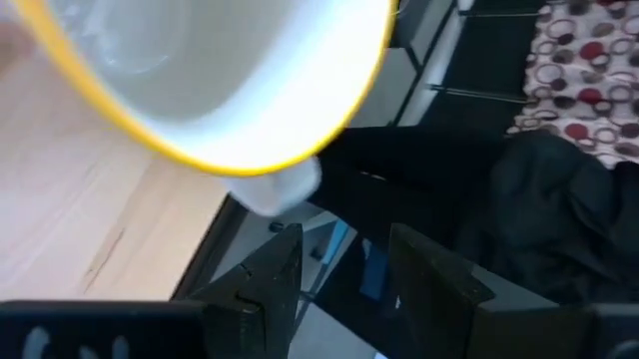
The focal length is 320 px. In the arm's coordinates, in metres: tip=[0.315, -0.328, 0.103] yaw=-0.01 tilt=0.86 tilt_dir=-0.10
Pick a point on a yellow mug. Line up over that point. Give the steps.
Yellow mug: pixel (156, 61)
Where the gripper would land: (189, 164)
Gap right in the picture ≈ -0.008 m
Gap up in the picture ≈ 0.054 m
Picture right, in the arm's axes = (cos(yaw), sin(yaw)) = (cos(-0.01), sin(-0.01)) = (1.000, -0.010)
Picture up, in the arm's axes = (-sin(yaw), cos(yaw)) = (0.010, 1.000)
Move = gap right × picture right + gap up × picture up = -0.008 × (1.000, -0.010) + 0.054 × (0.010, 1.000) = (-0.007, 0.054) m
Goal = tip + move = (0.315, -0.328) + (-0.007, 0.054) = (0.308, -0.274) m
Distance to move = √((-0.007)² + 0.054²) = 0.054 m
Already lined up (within 0.02 m)? 0.054 ≥ 0.02, so no
